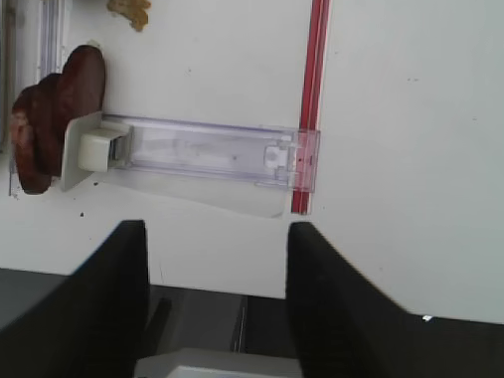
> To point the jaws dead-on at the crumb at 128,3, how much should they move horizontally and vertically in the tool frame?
5.3cm left / 3.4cm up
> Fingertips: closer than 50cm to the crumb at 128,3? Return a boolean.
True
